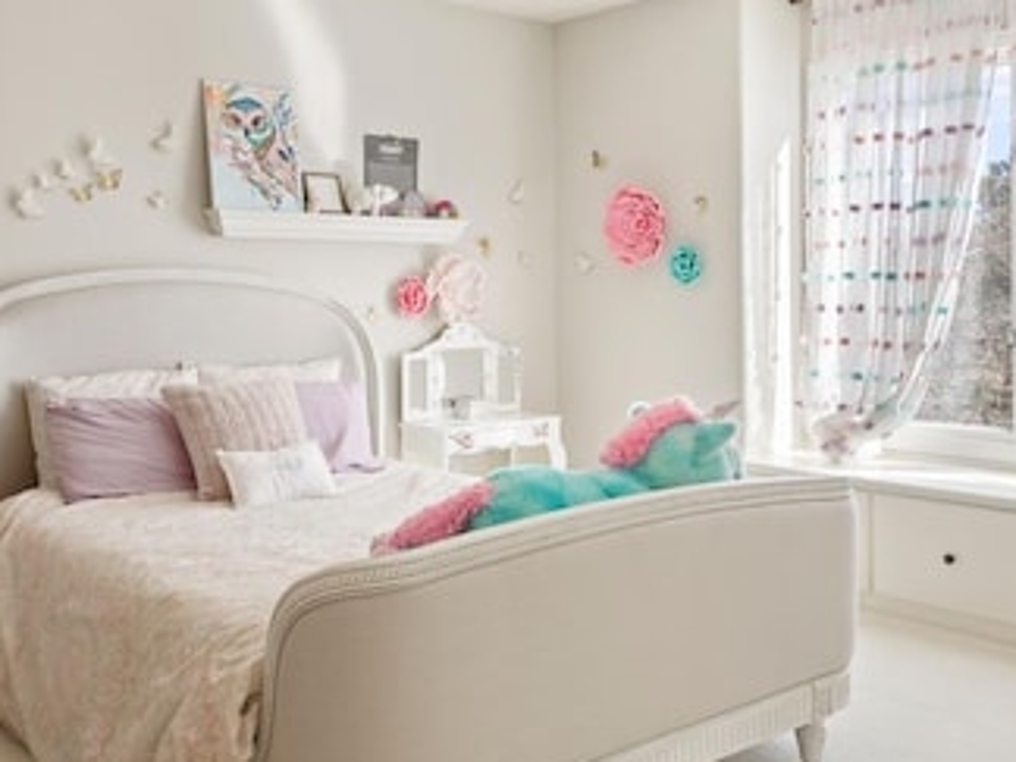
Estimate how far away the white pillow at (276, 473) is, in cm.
348.4
